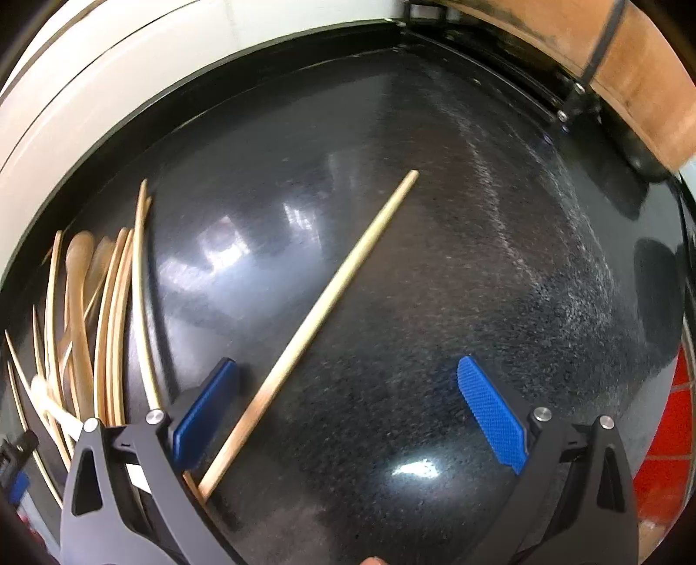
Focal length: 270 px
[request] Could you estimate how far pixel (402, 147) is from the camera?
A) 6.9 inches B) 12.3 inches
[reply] A)
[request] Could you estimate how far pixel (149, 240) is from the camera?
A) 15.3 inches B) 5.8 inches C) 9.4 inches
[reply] B)
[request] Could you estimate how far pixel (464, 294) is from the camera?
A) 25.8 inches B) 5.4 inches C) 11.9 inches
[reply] B)
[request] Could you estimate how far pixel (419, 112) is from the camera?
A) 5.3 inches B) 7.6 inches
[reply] B)
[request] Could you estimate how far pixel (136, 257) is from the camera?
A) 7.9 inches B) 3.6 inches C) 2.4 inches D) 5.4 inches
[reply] D)
